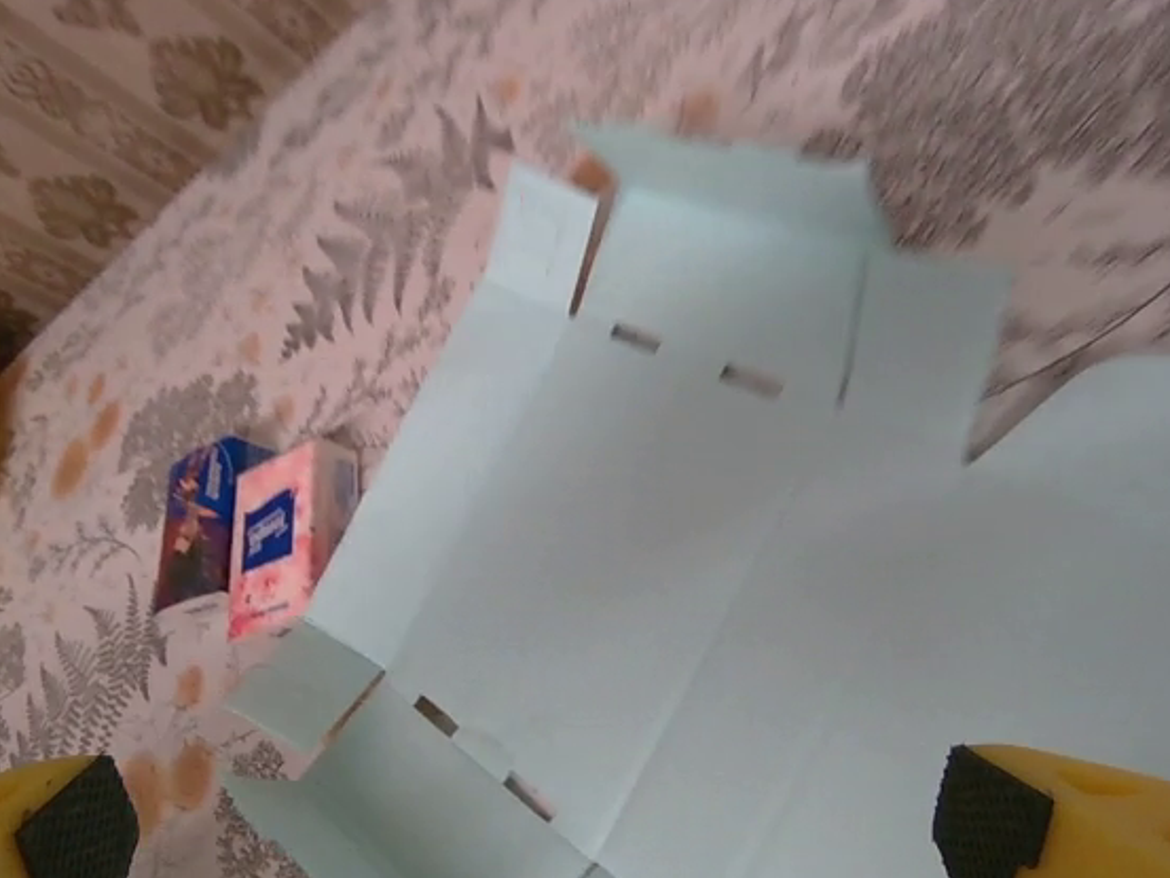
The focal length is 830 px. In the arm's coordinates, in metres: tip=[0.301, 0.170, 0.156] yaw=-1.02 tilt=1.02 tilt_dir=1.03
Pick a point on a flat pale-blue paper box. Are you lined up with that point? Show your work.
Flat pale-blue paper box: pixel (690, 540)
Where the gripper would land if lowered vertically: (891, 808)
Error right in the picture ≈ -0.044 m
Error up in the picture ≈ 0.077 m
Picture right, in the arm's axes = (cos(yaw), sin(yaw)) = (cos(-1.02), sin(-1.02)) = (0.523, -0.852)
Picture up, in the arm's axes = (-sin(yaw), cos(yaw)) = (0.852, 0.523)
Move = error right * picture right + error up * picture up = -0.044 * (0.523, -0.852) + 0.077 * (0.852, 0.523) = (0.043, 0.078) m
Goal = tip + move = (0.301, 0.170) + (0.043, 0.078) = (0.344, 0.248) m
Distance to move = sqrt(0.043^2 + 0.078^2) = 0.089 m
Lined up (within 0.02 m)? 0.089 >= 0.02, so no
